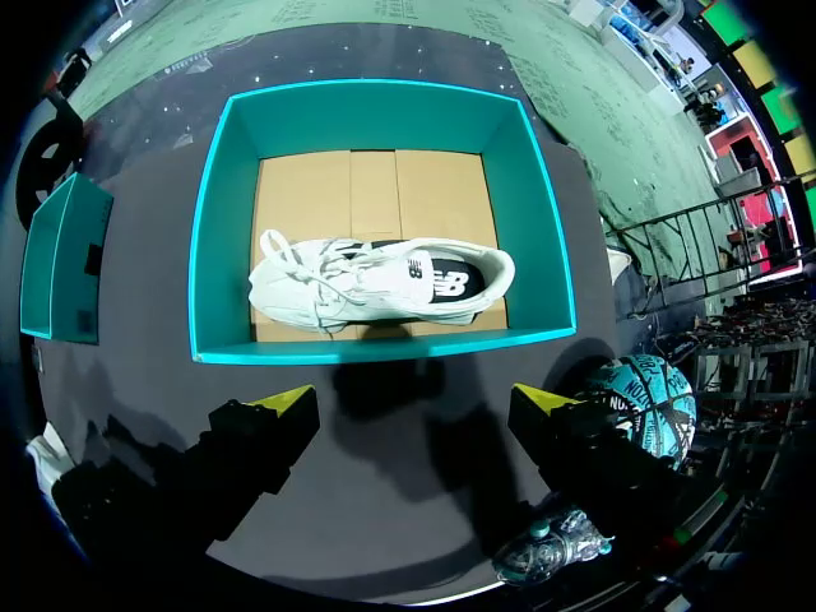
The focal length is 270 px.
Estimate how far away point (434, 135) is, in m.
0.345
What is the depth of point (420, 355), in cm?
20.9
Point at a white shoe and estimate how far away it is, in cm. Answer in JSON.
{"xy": [384, 282], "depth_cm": 24.5}
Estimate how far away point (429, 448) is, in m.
0.334
